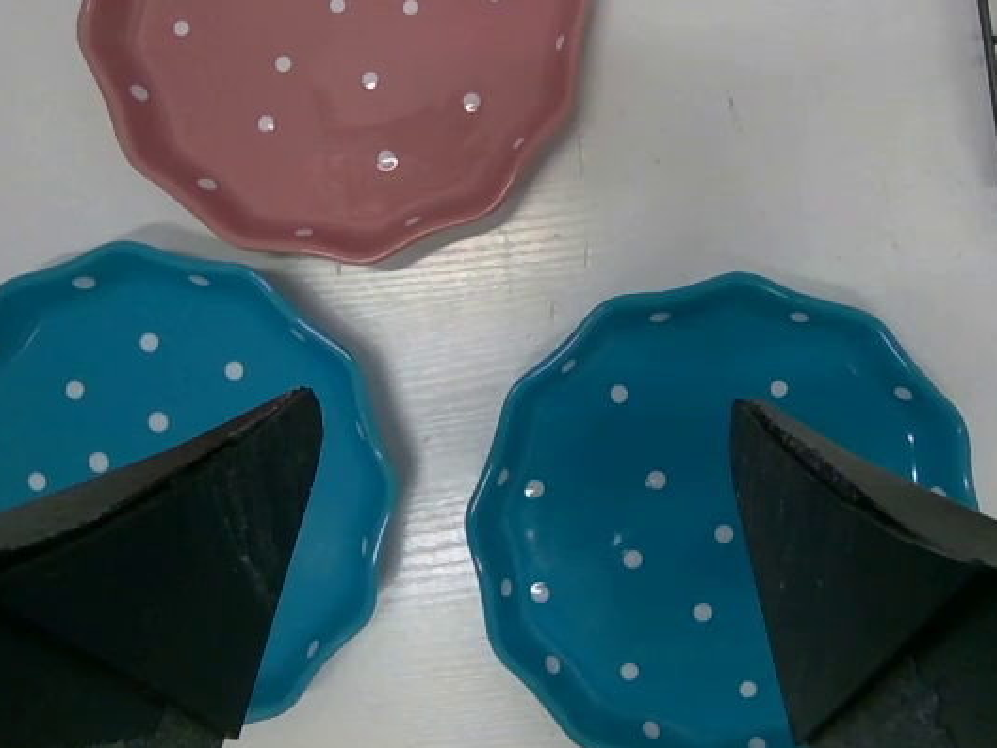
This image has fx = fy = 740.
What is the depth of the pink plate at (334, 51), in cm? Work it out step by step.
Physical size ≈ 18.9 cm
Opposite edges: (89, 63), (579, 63)
Size in the image = 579 - 89 = 490 px
Depth = focal length * physical size / size in the image = 740 * 18.9 / 490 = 28.5 cm
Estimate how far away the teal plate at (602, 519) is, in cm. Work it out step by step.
Physical size ≈ 19.3 cm
Opposite edges: (565, 728), (834, 303)
Size in the image = sqrt((834 - 565)^2 + (728 - 303)^2) = 503 px
Depth = focal length * physical size / size in the image = 740 * 19.3 / 503 = 28.4 cm
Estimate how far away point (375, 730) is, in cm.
30.7
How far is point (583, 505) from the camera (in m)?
0.294
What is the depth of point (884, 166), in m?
0.297
